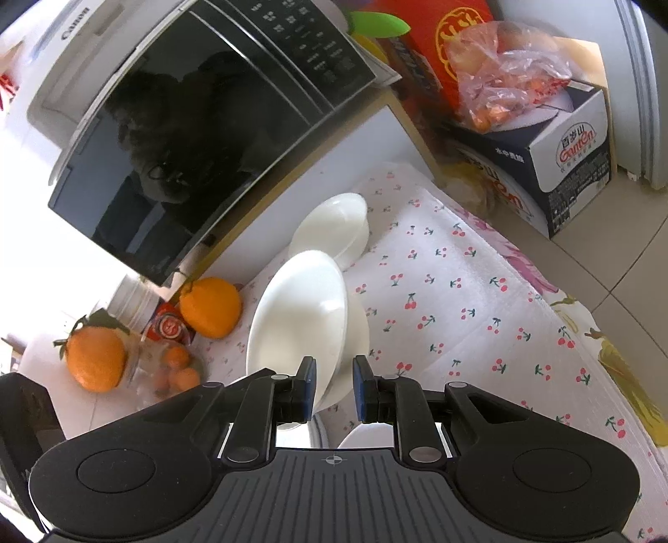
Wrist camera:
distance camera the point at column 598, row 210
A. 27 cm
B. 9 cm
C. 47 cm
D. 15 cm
C.
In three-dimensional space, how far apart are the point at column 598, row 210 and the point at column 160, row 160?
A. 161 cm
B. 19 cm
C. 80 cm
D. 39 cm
C.
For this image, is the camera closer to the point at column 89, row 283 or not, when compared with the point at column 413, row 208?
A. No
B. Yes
A.
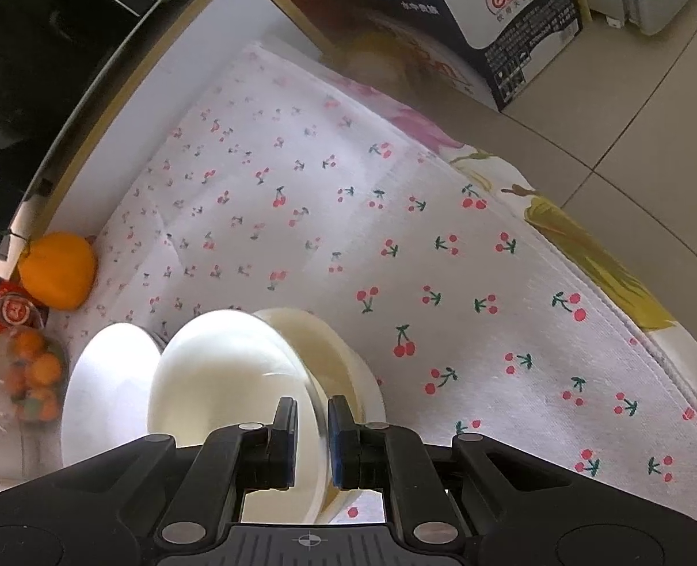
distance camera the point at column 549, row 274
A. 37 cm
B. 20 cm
B.
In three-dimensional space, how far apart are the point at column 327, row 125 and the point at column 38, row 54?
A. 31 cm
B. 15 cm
A.
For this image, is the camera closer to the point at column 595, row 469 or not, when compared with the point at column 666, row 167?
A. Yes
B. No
A.
